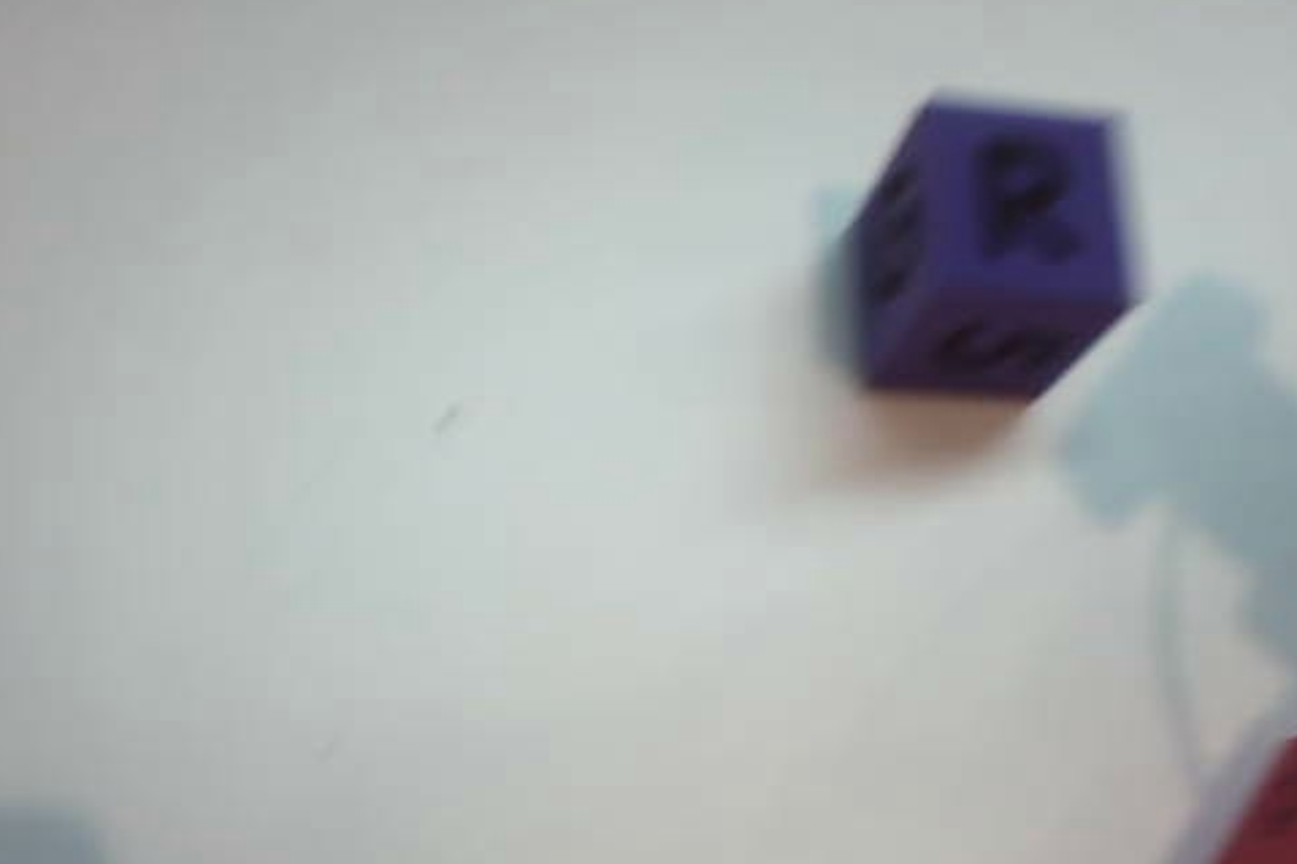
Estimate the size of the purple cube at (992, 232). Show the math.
Physical span ≈ 6.8 cm
Edge pixels: (982, 391), (1001, 110)
Span in the image = √((1001 − 982)² + (391 − 110)²) = 282 px
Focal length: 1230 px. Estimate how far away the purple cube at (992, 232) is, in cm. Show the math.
Distance = focal length × physical span / span in the image = 1230 × 6.8 / 282 = 29.7 cm
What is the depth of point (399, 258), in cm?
30.1
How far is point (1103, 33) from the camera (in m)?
0.375
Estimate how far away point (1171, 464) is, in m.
0.333
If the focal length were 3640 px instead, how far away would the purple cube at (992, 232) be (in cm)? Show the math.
Distance = focal length × physical span / span in the image = 3640 × 6.8 / 282 = 87.8 cm
